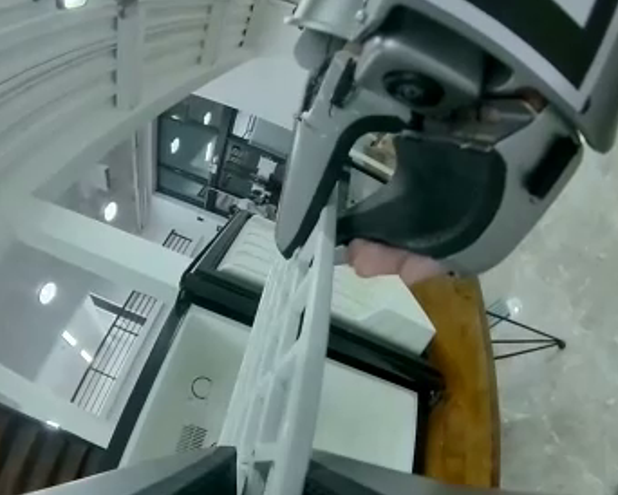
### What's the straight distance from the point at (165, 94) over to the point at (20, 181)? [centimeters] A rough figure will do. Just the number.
188

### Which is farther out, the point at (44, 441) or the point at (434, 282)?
point at (44, 441)

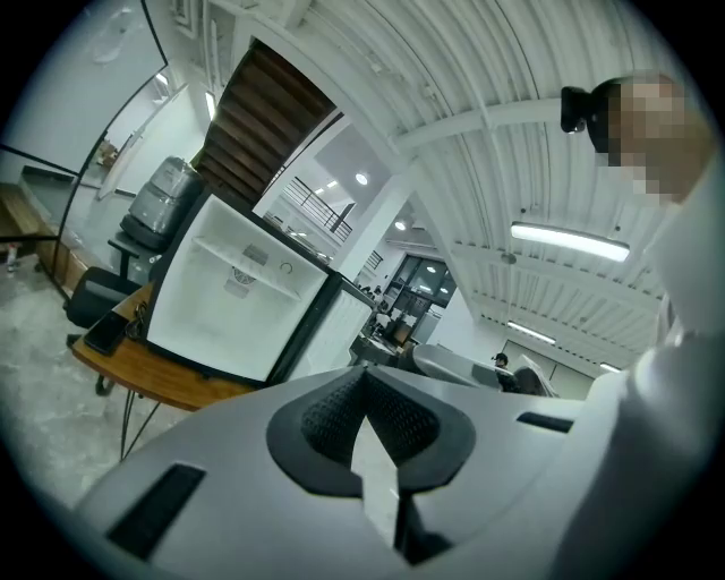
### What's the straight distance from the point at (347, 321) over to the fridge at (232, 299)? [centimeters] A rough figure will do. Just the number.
46

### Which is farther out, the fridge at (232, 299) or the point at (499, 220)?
point at (499, 220)

